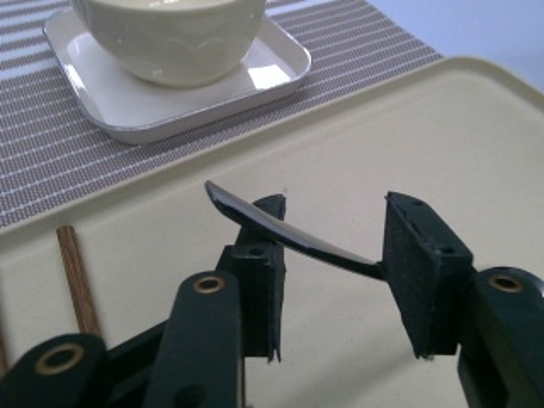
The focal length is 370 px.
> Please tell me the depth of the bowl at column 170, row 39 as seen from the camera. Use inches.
7.9 inches.
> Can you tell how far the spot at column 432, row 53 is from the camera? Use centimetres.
30.6 centimetres.
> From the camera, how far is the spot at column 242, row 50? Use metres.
0.237 metres.
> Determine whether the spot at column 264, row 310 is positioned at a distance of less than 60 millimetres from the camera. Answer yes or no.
No.
